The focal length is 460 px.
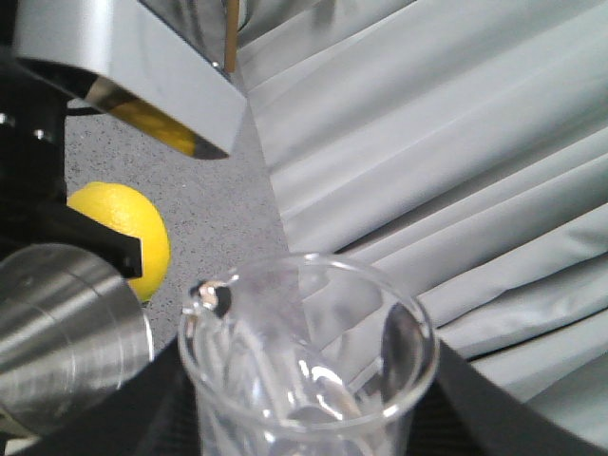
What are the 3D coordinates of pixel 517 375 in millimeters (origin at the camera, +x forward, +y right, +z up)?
(486, 217, -164)

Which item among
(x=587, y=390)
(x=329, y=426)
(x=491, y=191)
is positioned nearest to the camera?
(x=329, y=426)

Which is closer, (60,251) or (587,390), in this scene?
(60,251)

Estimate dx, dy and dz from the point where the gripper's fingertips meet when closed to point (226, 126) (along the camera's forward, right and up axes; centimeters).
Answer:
(2.6, -2.6, 6.0)

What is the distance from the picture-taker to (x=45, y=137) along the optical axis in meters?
0.140

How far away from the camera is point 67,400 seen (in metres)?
0.114

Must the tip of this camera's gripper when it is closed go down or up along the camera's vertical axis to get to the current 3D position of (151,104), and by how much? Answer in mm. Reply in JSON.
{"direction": "up", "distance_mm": 60}

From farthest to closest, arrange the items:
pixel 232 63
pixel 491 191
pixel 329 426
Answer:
pixel 232 63 > pixel 491 191 > pixel 329 426

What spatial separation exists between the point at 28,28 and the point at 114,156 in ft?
1.168

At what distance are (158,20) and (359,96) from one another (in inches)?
25.61

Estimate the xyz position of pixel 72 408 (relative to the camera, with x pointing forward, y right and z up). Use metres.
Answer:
(0.114, -0.057, -0.046)

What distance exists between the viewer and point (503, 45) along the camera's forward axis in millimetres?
683

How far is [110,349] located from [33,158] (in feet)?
0.197

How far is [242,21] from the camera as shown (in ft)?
3.119

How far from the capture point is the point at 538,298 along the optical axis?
0.513m

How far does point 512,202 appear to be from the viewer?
0.548 metres

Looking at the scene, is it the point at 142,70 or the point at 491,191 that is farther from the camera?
the point at 491,191

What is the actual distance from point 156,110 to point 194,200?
1.373ft

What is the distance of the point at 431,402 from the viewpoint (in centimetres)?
8.6

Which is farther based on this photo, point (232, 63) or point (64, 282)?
point (232, 63)

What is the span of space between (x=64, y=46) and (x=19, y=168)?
47 mm

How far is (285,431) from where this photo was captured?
70 millimetres

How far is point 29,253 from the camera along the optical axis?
0.349 feet

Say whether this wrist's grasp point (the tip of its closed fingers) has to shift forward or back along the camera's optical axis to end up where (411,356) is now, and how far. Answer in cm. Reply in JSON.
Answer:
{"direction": "back", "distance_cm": 2.3}

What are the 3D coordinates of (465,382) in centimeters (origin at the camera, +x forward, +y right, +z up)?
(8.1, 2.7, -2.8)

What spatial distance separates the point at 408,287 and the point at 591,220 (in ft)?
0.712

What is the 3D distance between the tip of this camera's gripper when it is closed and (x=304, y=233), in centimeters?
58.4
